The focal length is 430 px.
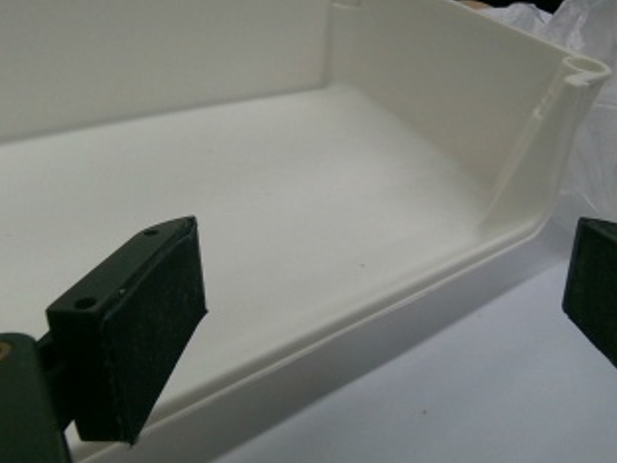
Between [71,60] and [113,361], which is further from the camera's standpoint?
[71,60]

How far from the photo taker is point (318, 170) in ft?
0.78

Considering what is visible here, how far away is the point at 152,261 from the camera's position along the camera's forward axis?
8.2cm

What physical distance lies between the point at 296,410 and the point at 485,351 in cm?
7.5

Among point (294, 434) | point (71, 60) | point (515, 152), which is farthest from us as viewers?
point (71, 60)

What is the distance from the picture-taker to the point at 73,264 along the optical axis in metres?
0.18

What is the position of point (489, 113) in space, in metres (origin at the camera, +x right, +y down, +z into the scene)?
(0.095, -0.062, 0.216)

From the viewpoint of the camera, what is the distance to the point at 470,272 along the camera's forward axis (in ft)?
0.61

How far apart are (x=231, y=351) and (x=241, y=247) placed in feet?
0.17

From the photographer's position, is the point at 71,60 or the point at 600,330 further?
the point at 71,60

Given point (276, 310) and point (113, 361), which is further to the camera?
point (276, 310)

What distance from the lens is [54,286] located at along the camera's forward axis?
0.562 feet

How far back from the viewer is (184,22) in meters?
0.25

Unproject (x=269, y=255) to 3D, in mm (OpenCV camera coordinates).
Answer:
(-17, 10, 190)

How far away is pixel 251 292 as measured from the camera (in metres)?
0.18

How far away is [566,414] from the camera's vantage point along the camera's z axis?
14.2cm

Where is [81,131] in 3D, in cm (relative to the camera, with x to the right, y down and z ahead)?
(-12.8, -5.7, 25.1)

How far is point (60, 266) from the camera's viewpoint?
0.18 meters

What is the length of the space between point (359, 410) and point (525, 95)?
0.16 meters

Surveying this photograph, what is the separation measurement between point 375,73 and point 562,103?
149 mm

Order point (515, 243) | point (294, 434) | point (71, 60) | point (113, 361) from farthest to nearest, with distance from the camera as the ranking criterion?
point (71, 60) > point (515, 243) > point (294, 434) > point (113, 361)

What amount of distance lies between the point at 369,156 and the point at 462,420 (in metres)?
0.15

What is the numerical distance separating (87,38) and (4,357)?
216 millimetres
